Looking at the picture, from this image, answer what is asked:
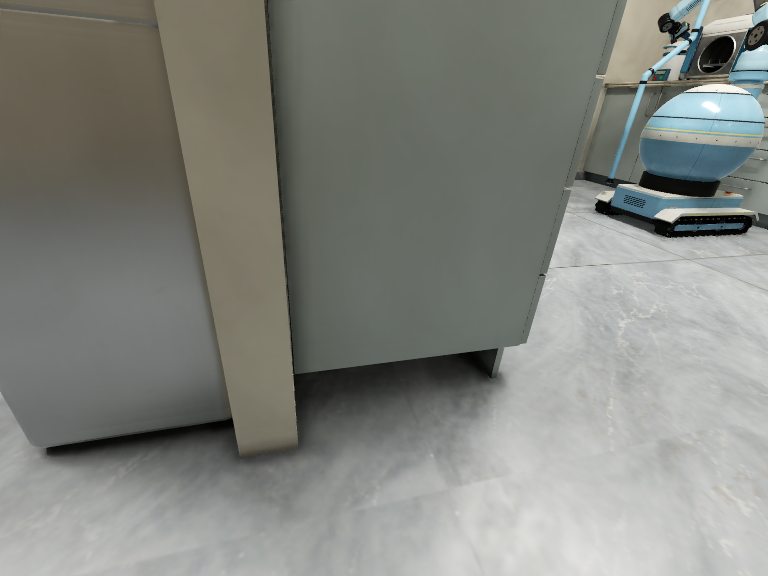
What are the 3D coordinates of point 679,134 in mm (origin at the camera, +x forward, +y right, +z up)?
(1894, 1566, 814)

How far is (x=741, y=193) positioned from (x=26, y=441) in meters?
3.56

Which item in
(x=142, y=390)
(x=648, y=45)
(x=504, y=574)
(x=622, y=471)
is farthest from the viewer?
(x=648, y=45)

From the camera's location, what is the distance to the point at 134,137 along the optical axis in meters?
0.44

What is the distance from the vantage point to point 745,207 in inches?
91.94

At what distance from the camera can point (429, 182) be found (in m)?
0.59

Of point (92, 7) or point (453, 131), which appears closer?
point (92, 7)

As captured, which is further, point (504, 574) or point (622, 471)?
point (622, 471)

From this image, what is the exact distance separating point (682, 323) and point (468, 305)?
2.925ft

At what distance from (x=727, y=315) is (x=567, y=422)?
93.1 cm

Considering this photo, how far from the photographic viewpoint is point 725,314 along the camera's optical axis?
1222mm

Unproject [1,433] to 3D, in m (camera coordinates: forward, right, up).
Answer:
(0.650, -0.696, -0.265)

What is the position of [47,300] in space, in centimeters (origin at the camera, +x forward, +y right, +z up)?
(50.1, -47.2, -1.8)

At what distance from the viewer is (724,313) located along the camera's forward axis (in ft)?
4.03

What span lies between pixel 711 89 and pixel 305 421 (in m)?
2.54

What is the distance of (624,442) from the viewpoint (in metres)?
0.71

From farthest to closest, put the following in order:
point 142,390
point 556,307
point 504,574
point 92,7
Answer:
1. point 556,307
2. point 142,390
3. point 504,574
4. point 92,7

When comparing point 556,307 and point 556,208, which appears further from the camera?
point 556,307

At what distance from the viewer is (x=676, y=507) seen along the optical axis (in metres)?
0.60

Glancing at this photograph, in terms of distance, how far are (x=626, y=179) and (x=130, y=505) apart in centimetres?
382.0

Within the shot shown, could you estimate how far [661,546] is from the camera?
1.782 ft

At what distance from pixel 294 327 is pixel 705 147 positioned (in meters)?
2.32

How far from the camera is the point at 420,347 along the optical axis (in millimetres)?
756
